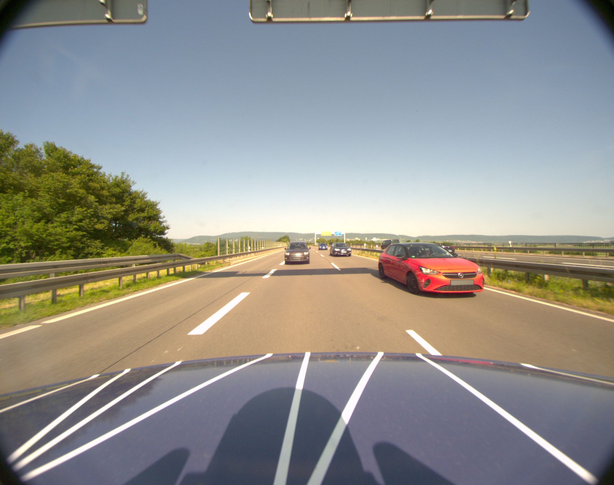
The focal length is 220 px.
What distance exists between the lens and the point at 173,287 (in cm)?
879

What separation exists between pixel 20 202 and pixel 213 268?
9776 millimetres

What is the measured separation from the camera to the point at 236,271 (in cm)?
1371

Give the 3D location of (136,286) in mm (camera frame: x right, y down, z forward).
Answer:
(-6769, 1635, 8474)

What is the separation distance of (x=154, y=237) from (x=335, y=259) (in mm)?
17566

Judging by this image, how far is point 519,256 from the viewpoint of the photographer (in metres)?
19.6

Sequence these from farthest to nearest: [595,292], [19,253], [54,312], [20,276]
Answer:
[19,253] > [595,292] > [54,312] > [20,276]

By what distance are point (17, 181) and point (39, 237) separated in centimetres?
451

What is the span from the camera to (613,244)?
15510 mm

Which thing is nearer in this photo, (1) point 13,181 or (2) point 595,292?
(2) point 595,292

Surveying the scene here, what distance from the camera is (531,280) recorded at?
6.53 metres

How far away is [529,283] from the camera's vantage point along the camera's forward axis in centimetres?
658

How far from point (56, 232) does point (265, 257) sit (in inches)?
667

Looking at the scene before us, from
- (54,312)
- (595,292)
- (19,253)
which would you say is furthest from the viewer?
(19,253)

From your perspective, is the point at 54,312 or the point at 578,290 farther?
the point at 578,290

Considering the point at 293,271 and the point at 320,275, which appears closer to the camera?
the point at 320,275

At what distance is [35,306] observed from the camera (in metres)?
6.54

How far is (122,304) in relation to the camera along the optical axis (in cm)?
643

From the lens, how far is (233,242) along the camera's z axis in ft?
75.8

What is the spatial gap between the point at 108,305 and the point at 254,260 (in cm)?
1594

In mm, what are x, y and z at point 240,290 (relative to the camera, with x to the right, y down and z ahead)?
(-2451, 1639, 7785)

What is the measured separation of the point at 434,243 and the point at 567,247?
62.8 feet

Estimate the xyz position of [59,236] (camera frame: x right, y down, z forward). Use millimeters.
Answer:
(-12495, -417, 10827)
